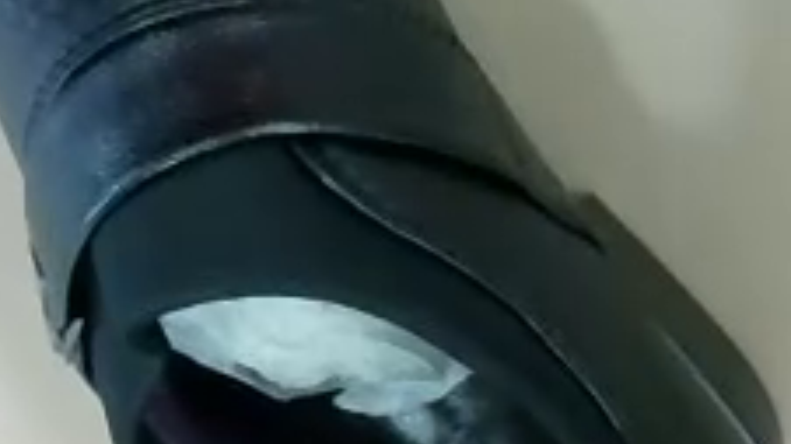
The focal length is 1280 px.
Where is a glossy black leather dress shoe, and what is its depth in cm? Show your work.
Position in the image: (435, 410)
Opposite edges: (48, 298), (450, 31)
Apparent size = sqrt((450 - 48)^2 + (298 - 31)^2) = 483 px
Real size ≈ 7.1 cm
Depth = focal length * real size / apparent size = 1280 * 7.1 / 483 = 18.8 cm
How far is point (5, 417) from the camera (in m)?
0.299
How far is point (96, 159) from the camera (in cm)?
16.7
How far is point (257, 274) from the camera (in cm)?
15.7
